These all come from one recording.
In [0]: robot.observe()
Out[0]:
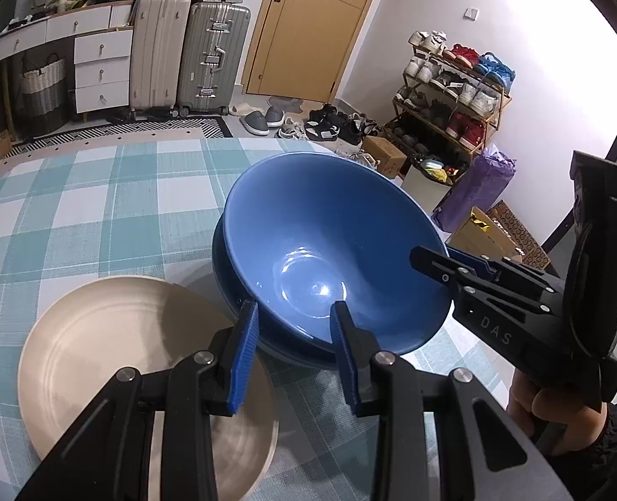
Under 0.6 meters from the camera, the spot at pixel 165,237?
Yes
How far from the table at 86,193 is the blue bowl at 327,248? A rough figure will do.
Roughly 0.39 meters
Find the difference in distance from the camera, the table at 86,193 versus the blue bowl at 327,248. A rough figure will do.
Roughly 0.04 meters
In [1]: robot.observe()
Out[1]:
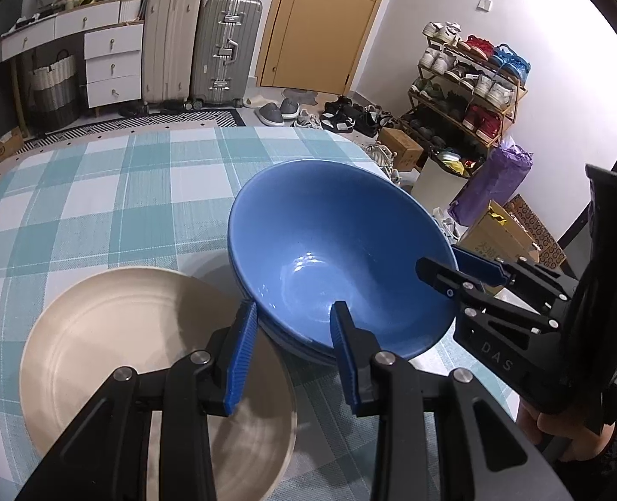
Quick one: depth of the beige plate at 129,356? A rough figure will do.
Roughly 0.19 meters
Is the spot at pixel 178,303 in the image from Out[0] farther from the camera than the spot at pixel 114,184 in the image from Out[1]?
No
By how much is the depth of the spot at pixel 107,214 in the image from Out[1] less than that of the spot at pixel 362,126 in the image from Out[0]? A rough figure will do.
1.90 meters
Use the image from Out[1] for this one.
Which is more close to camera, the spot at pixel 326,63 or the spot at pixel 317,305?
The spot at pixel 317,305
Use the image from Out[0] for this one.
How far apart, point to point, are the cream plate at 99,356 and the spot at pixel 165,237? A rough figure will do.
Roughly 0.18 meters
